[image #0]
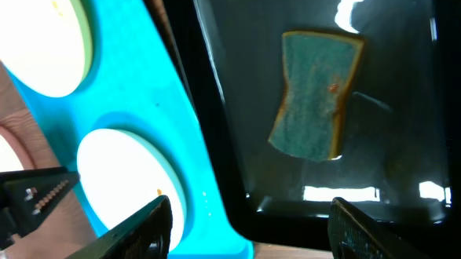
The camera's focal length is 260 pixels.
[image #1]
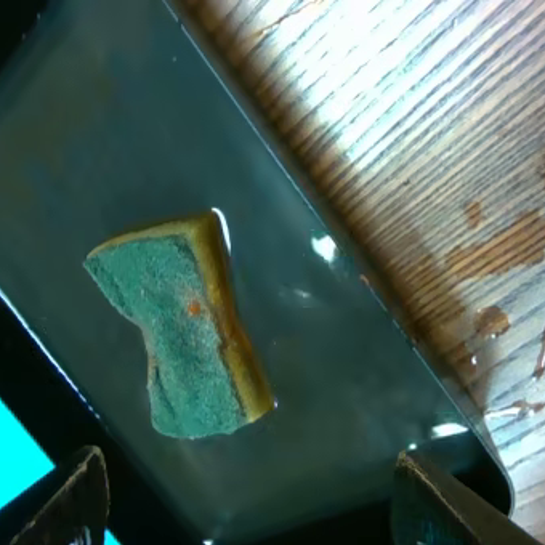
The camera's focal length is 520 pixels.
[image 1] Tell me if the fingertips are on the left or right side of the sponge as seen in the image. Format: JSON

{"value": "right"}

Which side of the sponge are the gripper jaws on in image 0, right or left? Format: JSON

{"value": "left"}

